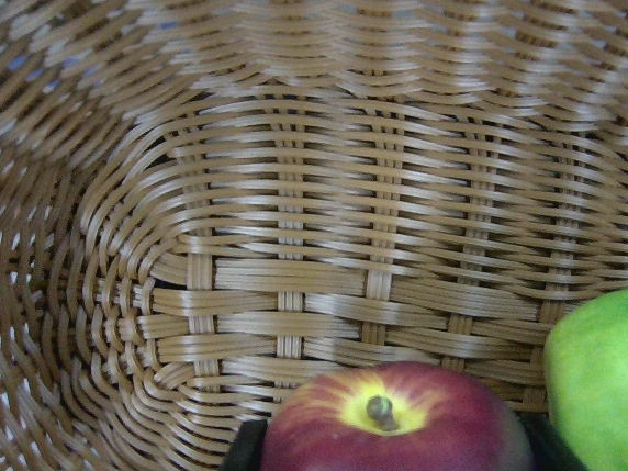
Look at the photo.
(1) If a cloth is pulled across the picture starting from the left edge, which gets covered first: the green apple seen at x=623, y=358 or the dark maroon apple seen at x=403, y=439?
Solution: the dark maroon apple
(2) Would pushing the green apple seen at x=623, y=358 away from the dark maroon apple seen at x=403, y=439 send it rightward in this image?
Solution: yes
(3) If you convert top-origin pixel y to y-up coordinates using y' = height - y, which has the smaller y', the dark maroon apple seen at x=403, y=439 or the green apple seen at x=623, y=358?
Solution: the dark maroon apple
